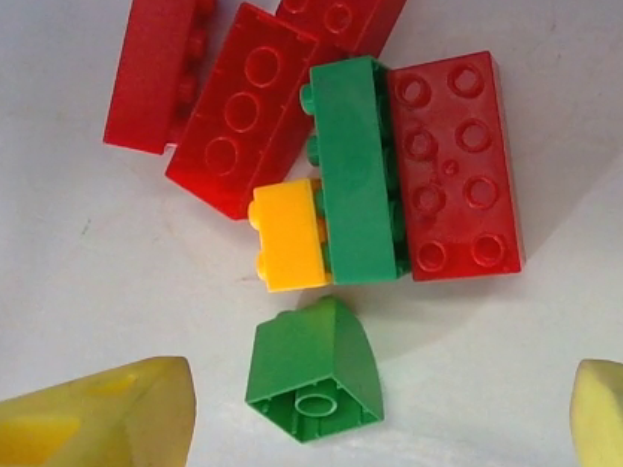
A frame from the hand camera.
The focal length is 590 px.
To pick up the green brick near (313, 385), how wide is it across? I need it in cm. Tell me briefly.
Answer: Around 4.1 cm across.
